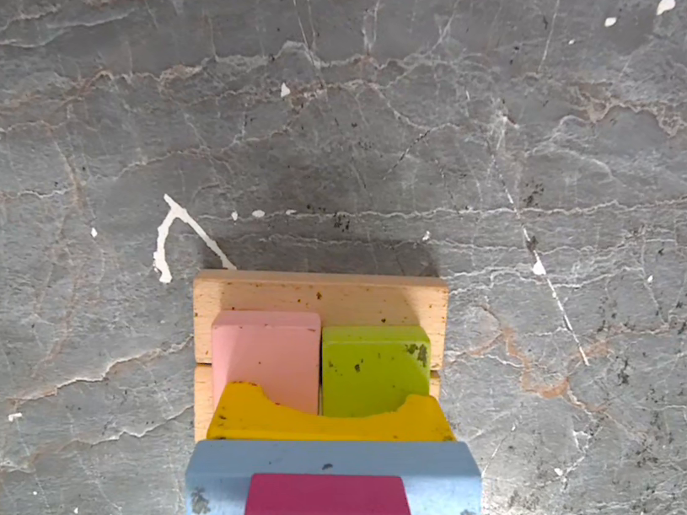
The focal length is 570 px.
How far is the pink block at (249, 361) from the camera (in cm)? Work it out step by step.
Actual size ≈ 2.9 cm
Edge pixels: (210, 360), (319, 363)
Size in pixels = √((319 − 210)² + (363 − 360)²) = 109 px
Depth = focal length × actual size / size in pixels = 570 × 2.9 / 109 = 15.2 cm
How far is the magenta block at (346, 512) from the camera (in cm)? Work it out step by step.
Actual size ≈ 3.0 cm
Edge pixels: (244, 512), (410, 512)
Size in pixels = 410 − 244 = 166 px
Depth = focal length × actual size / size in pixels = 570 × 3.0 / 166 = 10.3 cm
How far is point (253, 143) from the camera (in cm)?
16.9
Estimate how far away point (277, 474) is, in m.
0.11
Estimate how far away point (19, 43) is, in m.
0.16
